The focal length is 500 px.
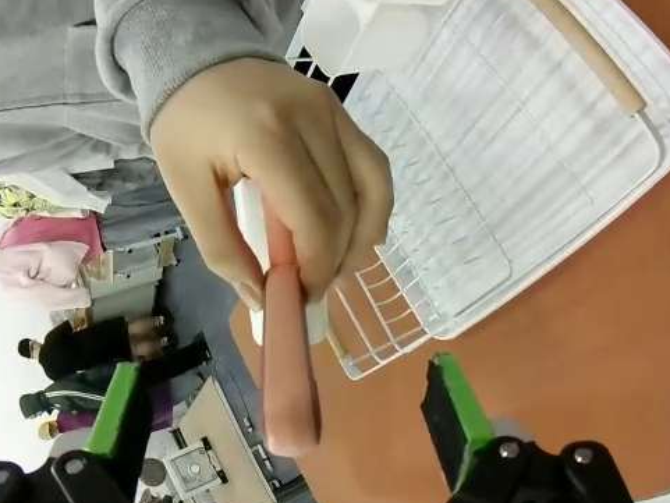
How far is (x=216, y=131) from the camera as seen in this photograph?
229 millimetres

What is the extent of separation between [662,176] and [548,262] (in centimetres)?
14.5

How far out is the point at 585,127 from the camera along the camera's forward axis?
405 millimetres

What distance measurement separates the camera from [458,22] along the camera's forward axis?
48.1 centimetres

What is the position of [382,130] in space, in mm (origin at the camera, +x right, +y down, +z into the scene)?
(61, -152, 621)

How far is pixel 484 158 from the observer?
509 mm

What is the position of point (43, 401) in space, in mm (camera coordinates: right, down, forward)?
(-2314, 1228, 3459)

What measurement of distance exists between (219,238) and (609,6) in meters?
0.363

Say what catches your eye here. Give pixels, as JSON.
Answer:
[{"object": "handle", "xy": [286, 344]}]

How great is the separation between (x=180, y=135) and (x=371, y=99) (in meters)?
0.423

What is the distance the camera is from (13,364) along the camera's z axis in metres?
4.581

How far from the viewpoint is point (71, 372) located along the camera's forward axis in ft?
11.926

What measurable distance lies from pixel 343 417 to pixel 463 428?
0.825m

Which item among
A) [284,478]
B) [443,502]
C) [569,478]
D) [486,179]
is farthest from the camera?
[284,478]

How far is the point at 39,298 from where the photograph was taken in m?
2.582

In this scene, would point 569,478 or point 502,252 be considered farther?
point 502,252

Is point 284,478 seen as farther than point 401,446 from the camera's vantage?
Yes

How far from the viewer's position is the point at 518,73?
17.55 inches
